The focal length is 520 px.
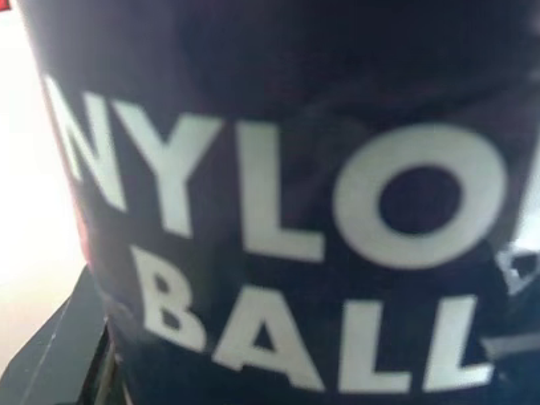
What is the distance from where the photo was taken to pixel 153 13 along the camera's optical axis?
0.039 m

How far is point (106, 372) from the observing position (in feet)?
0.207

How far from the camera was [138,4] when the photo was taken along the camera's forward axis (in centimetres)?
3.9

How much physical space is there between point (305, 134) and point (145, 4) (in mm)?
16

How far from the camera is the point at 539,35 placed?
0.122 feet

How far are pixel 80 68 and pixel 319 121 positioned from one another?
0.021 meters

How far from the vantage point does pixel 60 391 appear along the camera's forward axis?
5.9 cm

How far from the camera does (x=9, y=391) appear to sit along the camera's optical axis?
6.0 cm

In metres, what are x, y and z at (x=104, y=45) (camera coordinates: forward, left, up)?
(0.042, 0.014, 0.013)

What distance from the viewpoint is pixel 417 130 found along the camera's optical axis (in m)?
0.040

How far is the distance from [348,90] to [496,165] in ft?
0.045

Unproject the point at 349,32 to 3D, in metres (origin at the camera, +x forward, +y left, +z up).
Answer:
(0.037, -0.006, 0.012)

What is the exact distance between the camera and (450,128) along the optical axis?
0.131ft

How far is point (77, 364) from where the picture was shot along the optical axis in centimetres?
6.2

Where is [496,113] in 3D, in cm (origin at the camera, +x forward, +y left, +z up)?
(4.0, -1.7, 0.7)
